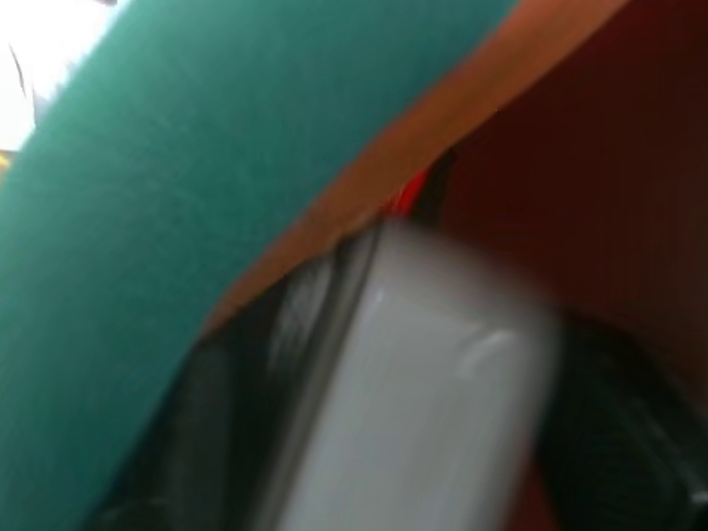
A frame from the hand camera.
From where the picture was taken, pixel 146,281 is about 0.053m away.
The picture puts pixel 193,241 at a depth of 0.054m.
The vector from pixel 463,399 to pixel 474,346 has a length of 0.006m.
Along the camera's viewing axis, pixel 345,334 is 0.065m out.
